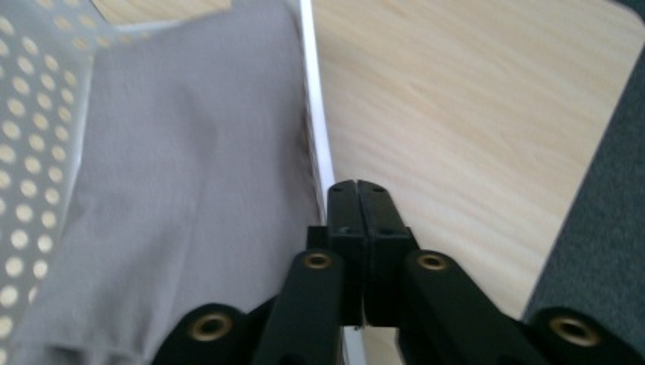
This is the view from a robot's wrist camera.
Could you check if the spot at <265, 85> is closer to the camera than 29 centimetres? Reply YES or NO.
YES
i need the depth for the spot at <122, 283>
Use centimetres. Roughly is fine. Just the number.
18
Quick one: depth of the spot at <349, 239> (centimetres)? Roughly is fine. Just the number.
8
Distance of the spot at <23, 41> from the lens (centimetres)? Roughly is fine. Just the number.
19
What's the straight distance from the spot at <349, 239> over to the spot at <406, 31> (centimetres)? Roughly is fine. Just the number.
24
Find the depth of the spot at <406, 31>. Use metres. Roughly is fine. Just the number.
0.26
